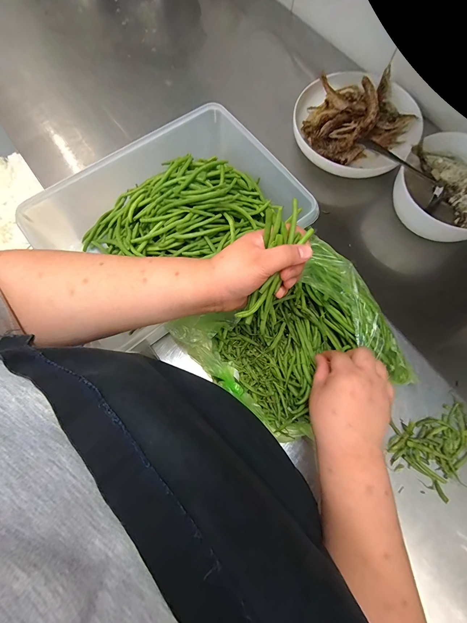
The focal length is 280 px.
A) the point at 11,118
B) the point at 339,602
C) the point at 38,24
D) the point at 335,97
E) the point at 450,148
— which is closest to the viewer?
the point at 339,602

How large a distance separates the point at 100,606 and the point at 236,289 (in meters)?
0.230

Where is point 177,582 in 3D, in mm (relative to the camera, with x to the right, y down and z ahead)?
(-27, 133, 136)

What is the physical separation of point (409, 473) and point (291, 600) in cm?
32.3

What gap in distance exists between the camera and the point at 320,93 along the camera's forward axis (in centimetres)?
53.5

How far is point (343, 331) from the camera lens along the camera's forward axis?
1.232 ft

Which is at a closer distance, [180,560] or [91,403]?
[180,560]

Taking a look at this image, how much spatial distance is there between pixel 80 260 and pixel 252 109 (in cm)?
76.0

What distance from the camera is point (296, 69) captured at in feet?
2.340

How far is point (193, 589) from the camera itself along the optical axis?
13.6 centimetres

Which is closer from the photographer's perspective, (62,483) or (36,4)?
(62,483)

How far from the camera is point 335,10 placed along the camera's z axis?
1.873 feet

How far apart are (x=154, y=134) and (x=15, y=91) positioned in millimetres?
412

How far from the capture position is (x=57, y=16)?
65.8cm

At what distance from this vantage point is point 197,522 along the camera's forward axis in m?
0.158

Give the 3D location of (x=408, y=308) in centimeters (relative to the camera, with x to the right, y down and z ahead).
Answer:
(42.1, -0.7, 66.5)

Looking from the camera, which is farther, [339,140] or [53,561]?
[339,140]

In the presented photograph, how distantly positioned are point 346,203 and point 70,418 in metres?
0.614

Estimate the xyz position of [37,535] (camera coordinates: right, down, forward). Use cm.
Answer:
(-8.9, 10.1, 12.5)

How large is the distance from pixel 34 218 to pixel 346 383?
0.477m

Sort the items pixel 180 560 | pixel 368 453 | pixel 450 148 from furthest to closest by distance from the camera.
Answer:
pixel 450 148 → pixel 368 453 → pixel 180 560

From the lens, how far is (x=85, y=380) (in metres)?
0.183

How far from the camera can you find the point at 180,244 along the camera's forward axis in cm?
40.9
